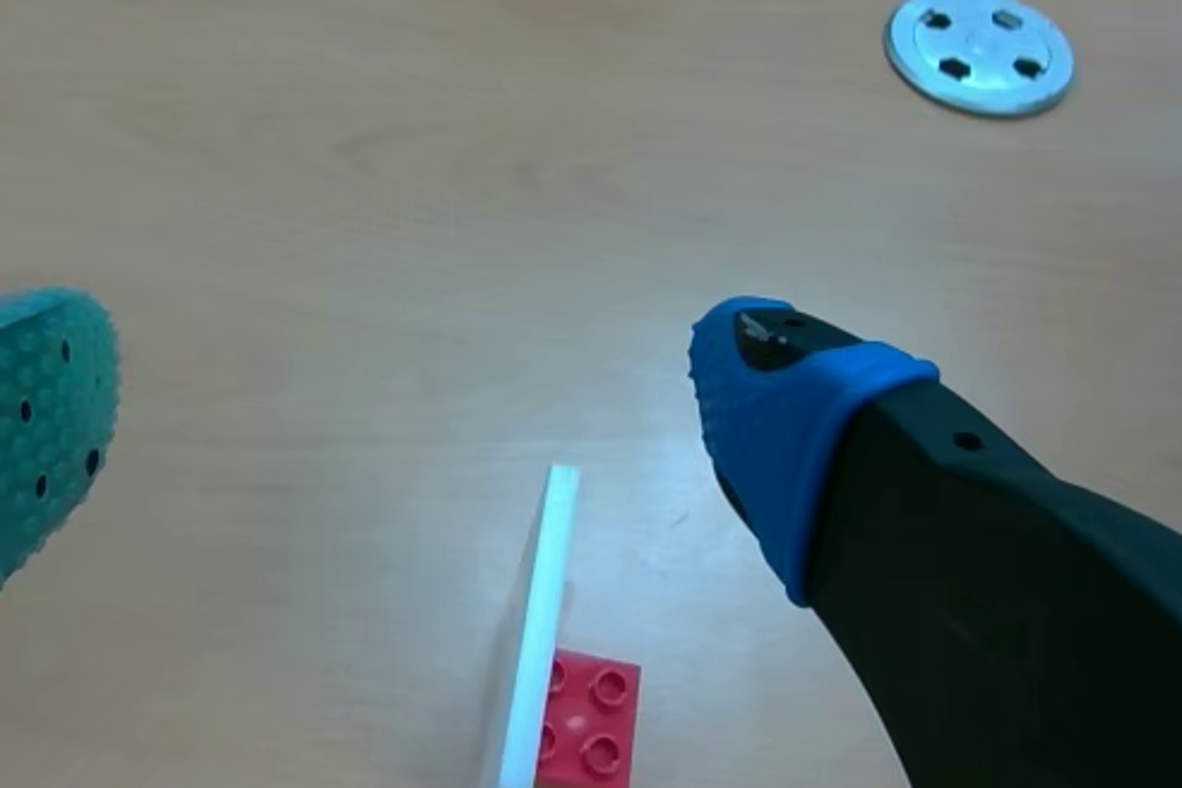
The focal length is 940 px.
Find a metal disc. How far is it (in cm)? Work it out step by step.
Location: (981, 51)
Endpoints: (885, 28), (1069, 74)
Size in the image = sqrt((1069 - 885)^2 + (74 - 28)^2) = 190 px
Physical size ≈ 7.6 cm
Distance = focal length * physical size / size in the image = 940 * 7.6 / 190 = 37.6 cm
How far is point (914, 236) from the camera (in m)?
0.35
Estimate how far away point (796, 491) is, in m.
0.11
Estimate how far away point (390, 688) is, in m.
0.26
